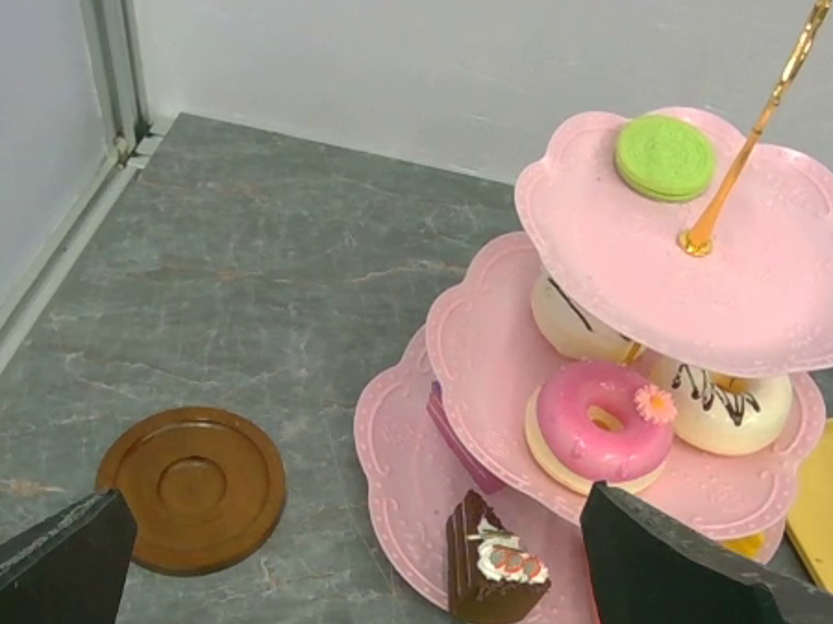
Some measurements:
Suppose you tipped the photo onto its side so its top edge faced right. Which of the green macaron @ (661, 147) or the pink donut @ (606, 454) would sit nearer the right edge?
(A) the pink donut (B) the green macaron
B

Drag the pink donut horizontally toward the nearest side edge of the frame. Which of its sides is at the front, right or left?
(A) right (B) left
A

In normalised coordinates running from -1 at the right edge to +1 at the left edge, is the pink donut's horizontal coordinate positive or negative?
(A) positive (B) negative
B

